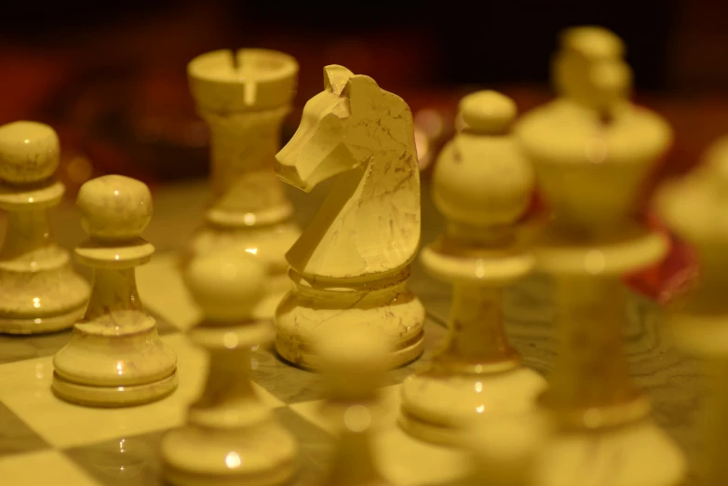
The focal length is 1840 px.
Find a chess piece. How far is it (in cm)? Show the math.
Position in the image: (475, 278)
Edges: (455, 443), (492, 91)
Size in pixels = √((492 − 455)² + (443 − 91)²) = 354 px
Real size ≈ 6.7 cm
Depth = focal length × real size ÷ size in pixels = 1840 × 6.7 ÷ 354 = 34.8 cm
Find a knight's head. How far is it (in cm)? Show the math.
Position in the image: (343, 129)
Edges: (277, 173), (396, 95)
Size in pixels = √((396 − 277)² + (173 − 95)²) = 142 px
Real size ≈ 2.9 cm
Depth = focal length × real size ÷ size in pixels = 1840 × 2.9 ÷ 142 = 37.6 cm
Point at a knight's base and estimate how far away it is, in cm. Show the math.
Position in the image: (315, 360)
Edges: (276, 351), (423, 349)
Size in pixels = √((423 − 276)² + (351 − 349)²) = 147 px
Real size ≈ 3.2 cm
Depth = focal length × real size ÷ size in pixels = 1840 × 3.2 ÷ 147 = 40.1 cm
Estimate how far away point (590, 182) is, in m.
0.301
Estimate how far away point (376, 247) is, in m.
0.390
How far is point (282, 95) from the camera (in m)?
0.439
